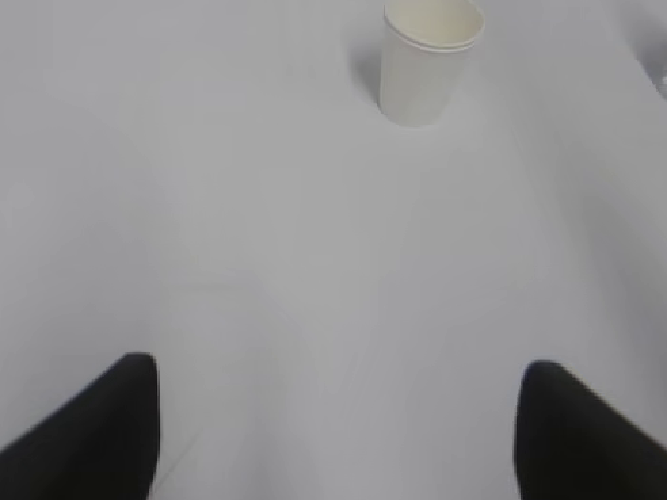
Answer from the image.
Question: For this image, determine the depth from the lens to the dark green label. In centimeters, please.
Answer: dark green label not found

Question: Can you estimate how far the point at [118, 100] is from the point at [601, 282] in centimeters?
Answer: 36.5cm

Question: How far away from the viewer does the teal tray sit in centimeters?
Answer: not visible

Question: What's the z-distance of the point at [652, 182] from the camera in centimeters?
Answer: 50.0cm

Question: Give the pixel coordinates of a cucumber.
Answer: not in view

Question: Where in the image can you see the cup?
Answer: [427, 53]

